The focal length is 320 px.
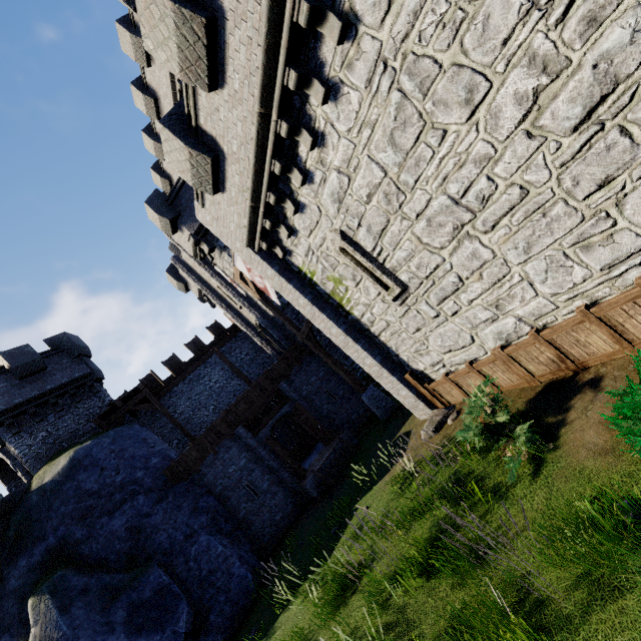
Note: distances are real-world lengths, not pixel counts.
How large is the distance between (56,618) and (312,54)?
16746 millimetres

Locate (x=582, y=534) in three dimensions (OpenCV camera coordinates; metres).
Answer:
(3.02, 2.47, 3.70)

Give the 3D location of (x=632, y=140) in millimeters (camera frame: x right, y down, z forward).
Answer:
(3943, -2272, 4051)

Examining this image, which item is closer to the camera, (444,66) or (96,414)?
(444,66)

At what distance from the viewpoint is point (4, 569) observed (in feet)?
39.6

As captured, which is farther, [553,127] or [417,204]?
[417,204]

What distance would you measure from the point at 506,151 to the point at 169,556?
15.8 m

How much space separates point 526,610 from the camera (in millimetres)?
3859

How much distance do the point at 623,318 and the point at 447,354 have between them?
3873 millimetres

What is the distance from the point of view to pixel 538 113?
446cm

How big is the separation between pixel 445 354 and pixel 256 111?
24.3 feet

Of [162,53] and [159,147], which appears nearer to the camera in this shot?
[162,53]

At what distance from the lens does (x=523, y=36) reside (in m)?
4.09

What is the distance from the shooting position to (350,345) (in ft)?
34.9

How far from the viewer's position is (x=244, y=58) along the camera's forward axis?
6312mm

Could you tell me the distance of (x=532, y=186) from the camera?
16.5 feet

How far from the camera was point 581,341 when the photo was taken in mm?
5898

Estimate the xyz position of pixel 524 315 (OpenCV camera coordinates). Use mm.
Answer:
(4144, -92, 6516)

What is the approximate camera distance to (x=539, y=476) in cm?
519

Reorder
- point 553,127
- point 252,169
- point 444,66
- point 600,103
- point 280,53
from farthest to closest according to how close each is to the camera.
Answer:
point 252,169 > point 280,53 > point 444,66 > point 553,127 > point 600,103

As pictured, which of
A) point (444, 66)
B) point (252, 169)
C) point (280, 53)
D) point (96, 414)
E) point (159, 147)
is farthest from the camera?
point (159, 147)

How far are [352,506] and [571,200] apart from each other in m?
9.74

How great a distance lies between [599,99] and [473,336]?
484 cm
